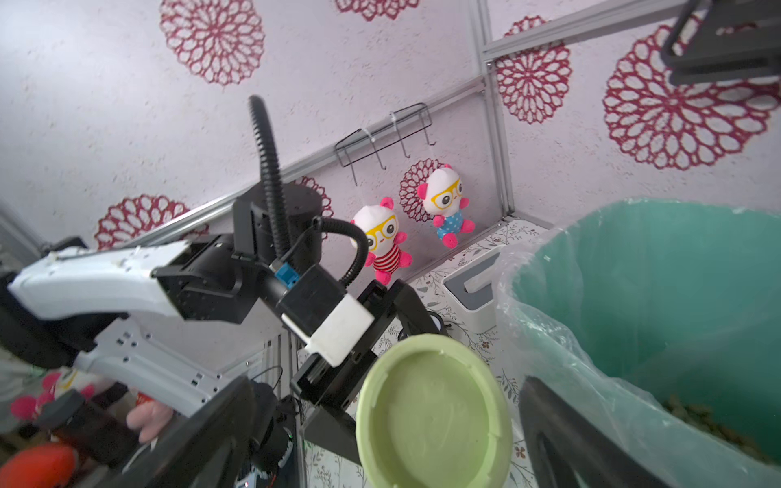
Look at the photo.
Operator: Relative to the gripper, where exactly is the pale green lid: left/right, above/below, ahead/behind in cm?
Robot: 2.2 to the right / 4.9 down / 2.3 forward
Operator: With 29 centimetres more along my pointing direction, would I still be short of the mint-green bin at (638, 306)? Reply YES or NO.
Robot: NO.
Operator: Which way is the mint-green bin from the gripper, left or right?
Robot: right
